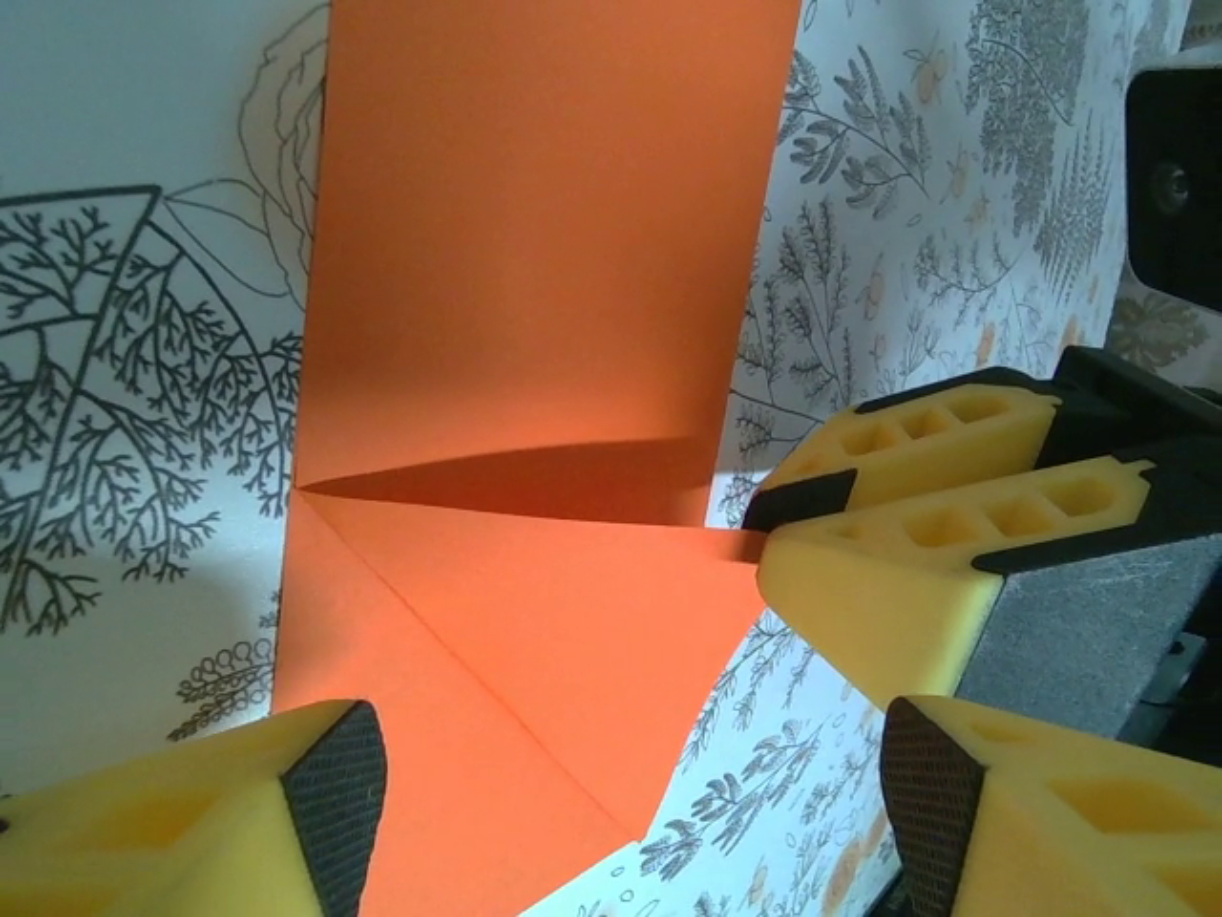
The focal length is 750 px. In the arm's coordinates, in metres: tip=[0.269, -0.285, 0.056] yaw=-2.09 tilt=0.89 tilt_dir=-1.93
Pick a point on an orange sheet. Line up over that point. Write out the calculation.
Orange sheet: at (545, 167)
Going straight down, the gripper lands at: (433, 626)
Gap right in the image ≈ 0.028 m
Gap up in the image ≈ 0.069 m
Image right, in the arm's axes = (cos(yaw), sin(yaw)) = (cos(-2.09), sin(-2.09)) = (-0.496, -0.868)
Image up, in the arm's axes = (-sin(yaw), cos(yaw)) = (0.868, -0.496)
Move = gap right × image right + gap up × image up = 0.028 × (-0.496, -0.868) + 0.069 × (0.868, -0.496) = (0.046, -0.059) m
Goal = tip + move = (0.269, -0.285) + (0.046, -0.059) = (0.315, -0.344) m
Length of the move = √(0.046² + (-0.059)²) = 0.075 m
Lined up to begin with (within 0.02 m)? 0.075 ≥ 0.02, so no
